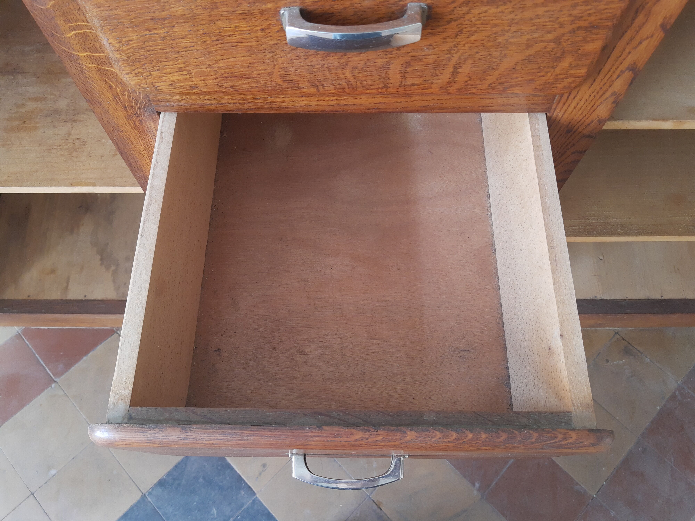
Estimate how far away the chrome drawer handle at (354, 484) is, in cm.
48.3
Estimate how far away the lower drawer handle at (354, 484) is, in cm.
48.3
